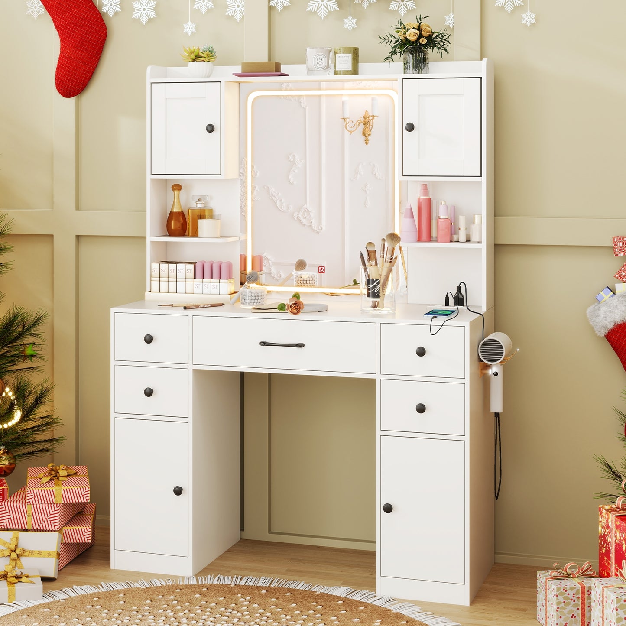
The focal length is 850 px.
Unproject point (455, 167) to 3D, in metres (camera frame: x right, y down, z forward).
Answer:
(0.49, -0.50, 2.93)

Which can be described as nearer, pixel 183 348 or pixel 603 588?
pixel 603 588

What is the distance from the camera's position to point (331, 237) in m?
3.24

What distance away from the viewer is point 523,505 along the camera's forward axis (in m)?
3.20

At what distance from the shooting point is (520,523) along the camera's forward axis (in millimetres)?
3213

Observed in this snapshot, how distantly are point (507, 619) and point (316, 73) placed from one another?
198 centimetres

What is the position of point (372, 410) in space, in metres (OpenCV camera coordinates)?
(0.23, 0.38, 3.29)

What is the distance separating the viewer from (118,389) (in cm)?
305

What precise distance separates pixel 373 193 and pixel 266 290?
1.77ft

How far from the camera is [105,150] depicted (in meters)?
3.49

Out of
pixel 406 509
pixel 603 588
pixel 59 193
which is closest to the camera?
pixel 603 588

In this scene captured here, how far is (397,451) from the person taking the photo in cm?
282

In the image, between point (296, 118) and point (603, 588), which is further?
point (296, 118)

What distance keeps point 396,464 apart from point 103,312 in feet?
4.79

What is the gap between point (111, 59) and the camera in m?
3.44

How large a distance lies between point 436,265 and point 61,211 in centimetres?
156

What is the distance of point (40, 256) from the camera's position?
362 cm

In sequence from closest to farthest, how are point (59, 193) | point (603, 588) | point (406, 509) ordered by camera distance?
point (603, 588)
point (406, 509)
point (59, 193)

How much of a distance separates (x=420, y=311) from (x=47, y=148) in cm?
173

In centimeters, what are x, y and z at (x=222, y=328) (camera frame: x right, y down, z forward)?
(-31, 5, 293)

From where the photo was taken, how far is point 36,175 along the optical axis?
11.7 ft

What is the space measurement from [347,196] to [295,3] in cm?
76
